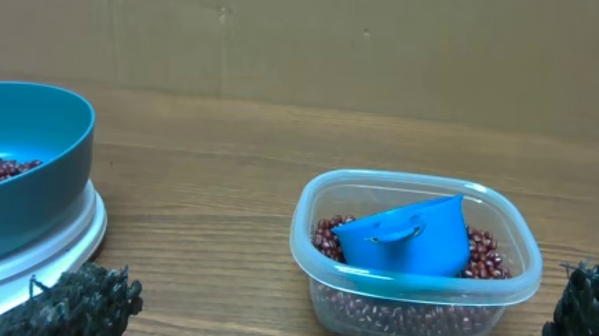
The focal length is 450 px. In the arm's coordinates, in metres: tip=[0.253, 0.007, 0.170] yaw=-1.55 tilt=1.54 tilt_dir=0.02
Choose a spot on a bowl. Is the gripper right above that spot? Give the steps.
Bowl: pixel (398, 309)
Spot straight below the gripper: below the image
Error right in the image ≈ 0.046 m
Error up in the image ≈ 0.123 m
Image right, in the arm's axes = (cos(yaw), sin(yaw)) = (cos(-1.55), sin(-1.55)) = (0.021, -1.000)
Image up, in the arm's axes = (-sin(yaw), cos(yaw)) = (1.000, 0.021)
Move = error right × image right + error up × image up = 0.046 × (0.021, -1.000) + 0.123 × (1.000, 0.021) = (0.124, -0.043) m
Goal = tip + move = (0.253, 0.007) + (0.124, -0.043) = (0.377, -0.036) m
Length of the move = √(0.124² + (-0.043)²) = 0.131 m
Lined up (within 0.02 m)? 0.131 ≥ 0.02, so no
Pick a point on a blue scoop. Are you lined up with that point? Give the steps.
Blue scoop: pixel (408, 240)
Spot straight below the gripper: below the image
Error right in the image ≈ 0.045 m
Error up in the image ≈ 0.136 m
Image right, in the arm's axes = (cos(yaw), sin(yaw)) = (cos(-1.55), sin(-1.55)) = (0.021, -1.000)
Image up, in the arm's axes = (-sin(yaw), cos(yaw)) = (1.000, 0.021)
Move = error right × image right + error up × image up = 0.045 × (0.021, -1.000) + 0.136 × (1.000, 0.021) = (0.137, -0.042) m
Goal = tip + move = (0.253, 0.007) + (0.137, -0.042) = (0.390, -0.035) m
Length of the move = √(0.137² + (-0.042)²) = 0.143 m
Lined up (within 0.02 m)? 0.143 ≥ 0.02, so no
